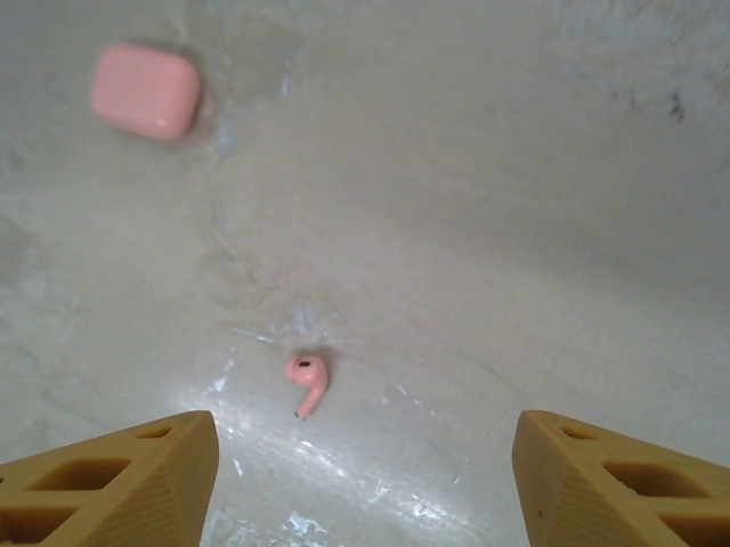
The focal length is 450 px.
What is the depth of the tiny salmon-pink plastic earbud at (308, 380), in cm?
22.5
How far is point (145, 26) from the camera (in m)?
0.26
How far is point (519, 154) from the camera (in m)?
0.21
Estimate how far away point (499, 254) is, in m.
0.21
